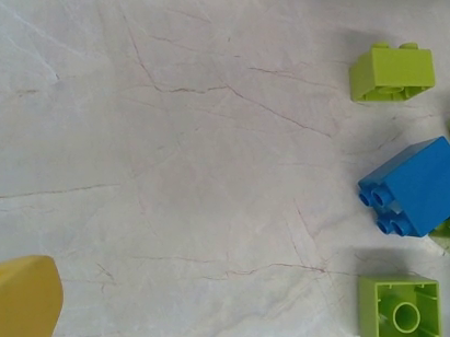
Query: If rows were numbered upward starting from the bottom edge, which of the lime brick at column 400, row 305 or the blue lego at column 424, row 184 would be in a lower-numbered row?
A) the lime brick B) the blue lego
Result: A)
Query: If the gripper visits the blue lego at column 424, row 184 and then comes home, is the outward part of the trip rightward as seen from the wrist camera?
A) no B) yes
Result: B)
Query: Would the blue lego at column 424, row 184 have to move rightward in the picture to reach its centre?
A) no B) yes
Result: A)
